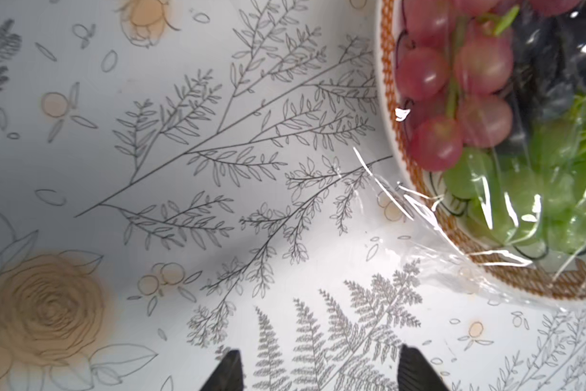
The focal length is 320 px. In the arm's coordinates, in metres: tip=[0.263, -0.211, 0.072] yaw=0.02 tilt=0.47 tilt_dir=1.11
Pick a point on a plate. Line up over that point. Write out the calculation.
Plate: pixel (388, 18)
Going straight down, the gripper lands at: (290, 288)
Gap right in the picture ≈ 0.030 m
Gap up in the picture ≈ 0.102 m
Picture right, in the arm's axes = (cos(yaw), sin(yaw)) = (cos(0.02), sin(0.02)) = (1.000, 0.020)
Picture up, in the arm's axes = (-sin(yaw), cos(yaw)) = (-0.020, 1.000)
Move = gap right × picture right + gap up × picture up = 0.030 × (1.000, 0.020) + 0.102 × (-0.020, 1.000) = (0.028, 0.103) m
Target = tip + move = (0.263, -0.211) + (0.028, 0.103) = (0.291, -0.108) m
Length of the move = √(0.028² + 0.103²) = 0.107 m
Lined up before the move (within 0.02 m)? 0.107 ≥ 0.02, so no
